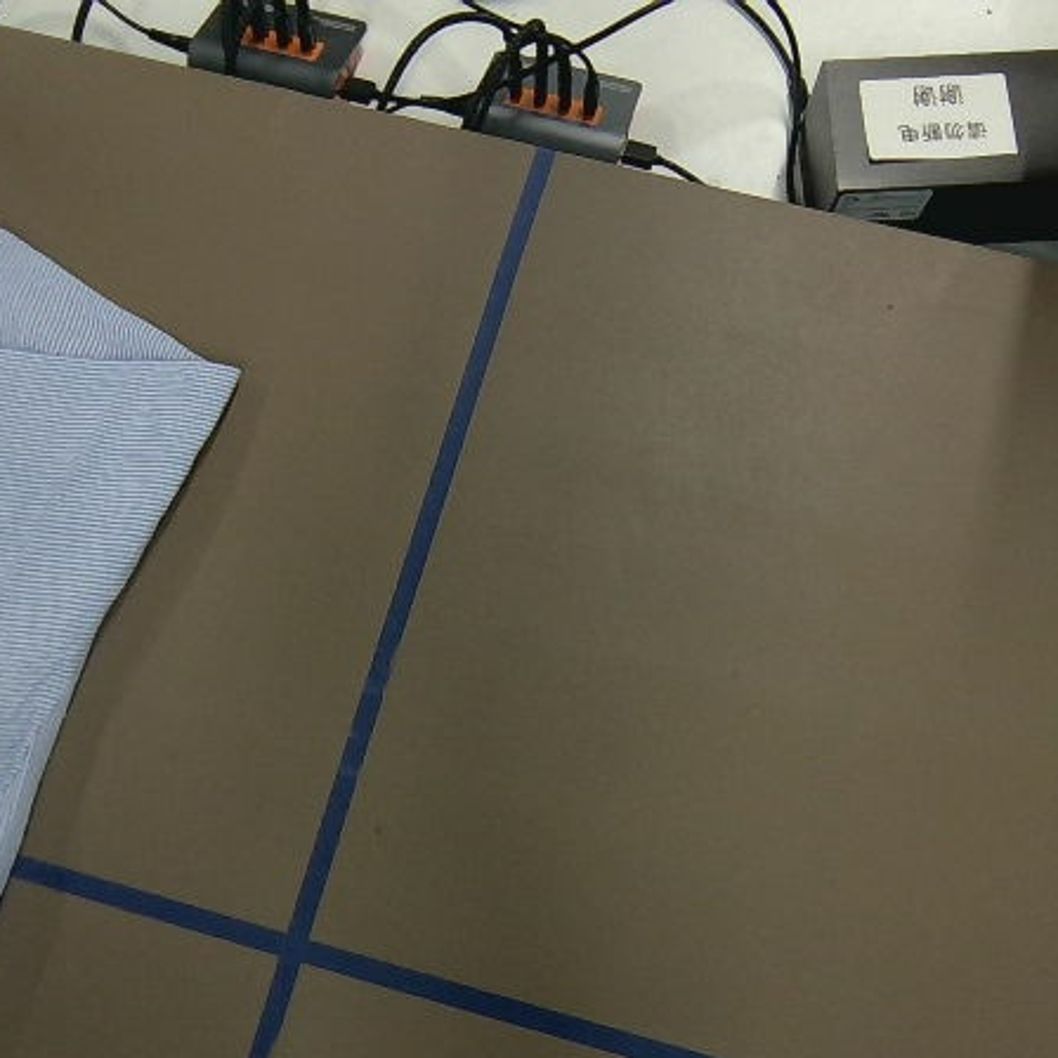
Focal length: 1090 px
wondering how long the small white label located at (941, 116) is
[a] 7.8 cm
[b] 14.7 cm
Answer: [a]
